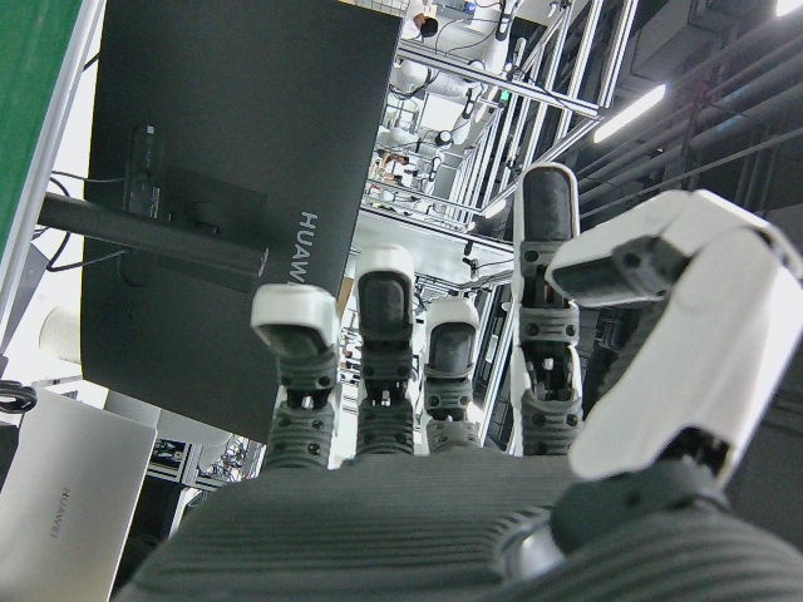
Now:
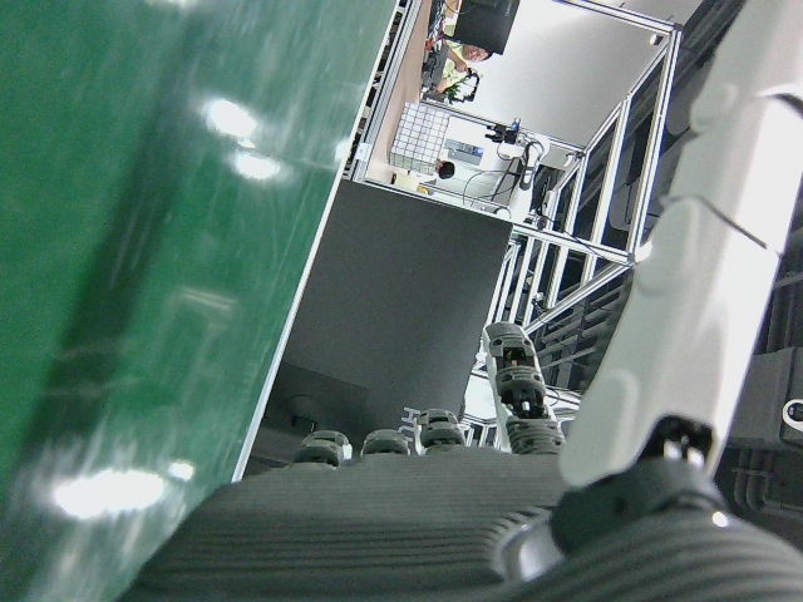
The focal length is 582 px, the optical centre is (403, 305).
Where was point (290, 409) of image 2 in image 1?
[192, 215]
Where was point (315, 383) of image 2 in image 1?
[214, 189]
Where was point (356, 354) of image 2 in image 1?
[252, 159]
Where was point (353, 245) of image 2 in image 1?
[241, 45]
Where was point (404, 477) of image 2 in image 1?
on the gripper
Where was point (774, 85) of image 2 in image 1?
out of view
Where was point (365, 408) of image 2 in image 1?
[264, 212]
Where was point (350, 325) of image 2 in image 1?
[244, 130]
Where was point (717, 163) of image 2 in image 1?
out of view
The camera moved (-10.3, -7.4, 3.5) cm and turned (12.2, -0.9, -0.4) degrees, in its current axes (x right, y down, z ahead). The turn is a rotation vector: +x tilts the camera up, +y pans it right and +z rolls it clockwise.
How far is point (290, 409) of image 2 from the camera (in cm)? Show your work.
Same point in image 1: (192, 215)
Lens distortion: small
With the camera's turn undone = (192, 215) rotated by (-12.2, 0.9, 0.4) degrees = (205, 338)
Parallax in x = 205 - 290 = -85 px
Pixels from centre = 205 - 403 = -198 px
Depth = (focal length * move right - pixels from centre * move ahead) / parallax = (582 * (-10.3) - (-198) * 3.5) / (-85) = (-5994.6 - (-693)) / (-85) = -5301.6 / (-85) = 62.4 cm
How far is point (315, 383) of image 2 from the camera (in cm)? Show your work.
Same point in image 1: (214, 189)
Lens distortion: small
With the camera's turn undone = (214, 189) rotated by (-12.2, 0.9, 0.4) degrees = (228, 313)
Parallax in x = 228 - 315 = -87 px
Pixels from centre = 228 - 403 = -175 px
Depth = (focal length * move right - pixels from centre * move ahead) / parallax = (582 * (-10.3) - (-175) * 3.5) / (-87) = (-5994.6 - (-612.5)) / (-87) = -5382.1 / (-87) = 61.9 cm
